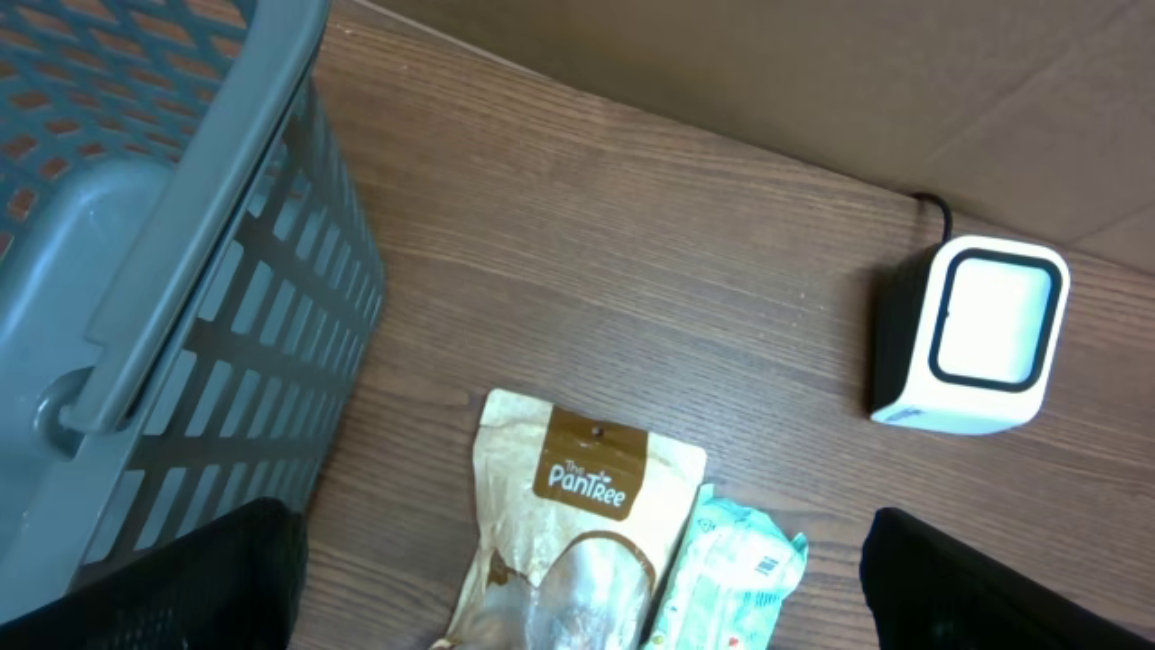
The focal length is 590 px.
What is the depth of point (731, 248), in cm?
44.3
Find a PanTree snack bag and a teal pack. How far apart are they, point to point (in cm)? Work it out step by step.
PanTree snack bag: pixel (587, 481), depth ~ 36.8 cm
Teal pack: pixel (740, 566), depth ~ 37.3 cm
Gap across the image ~ 11.3 cm
Depth gap = 37.3 - 36.8 = 0.5 cm
Straight-line distance = sqrt(gap across the image**2 + depth gap**2) = sqrt(11.3**2 + 0.5**2) = 11.3 cm
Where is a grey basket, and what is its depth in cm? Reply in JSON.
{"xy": [194, 280], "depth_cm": 15.0}
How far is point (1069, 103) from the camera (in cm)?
34.1
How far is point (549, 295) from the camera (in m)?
0.43
